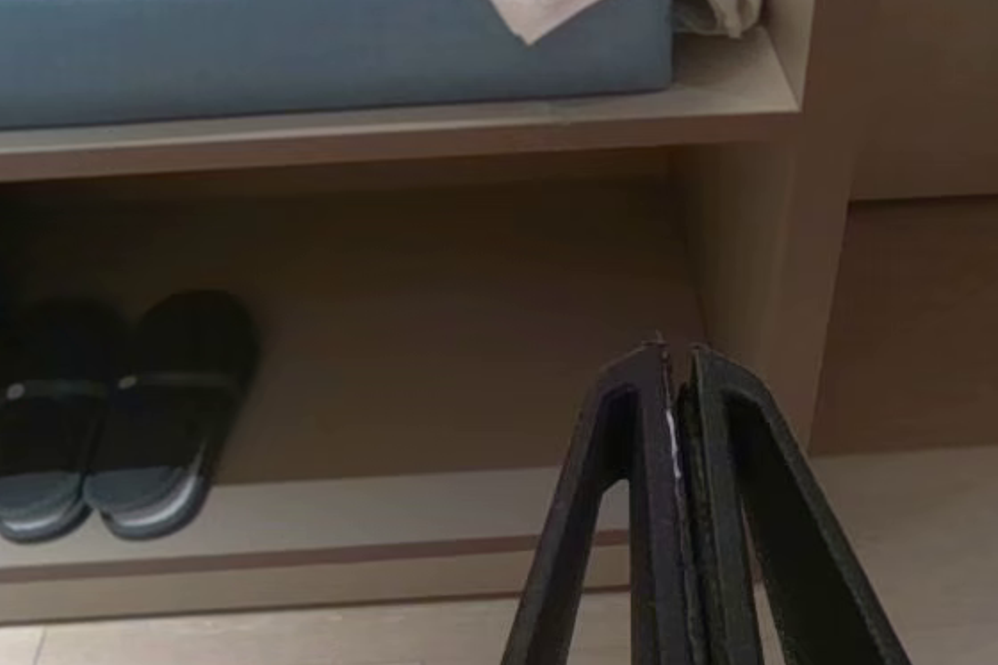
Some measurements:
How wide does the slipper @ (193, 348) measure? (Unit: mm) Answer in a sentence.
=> The physical width of the slipper @ (193, 348) comes out to 102mm.
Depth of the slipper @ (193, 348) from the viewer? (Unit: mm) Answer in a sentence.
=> The slipper @ (193, 348) appears at a camera distance of 1016mm.
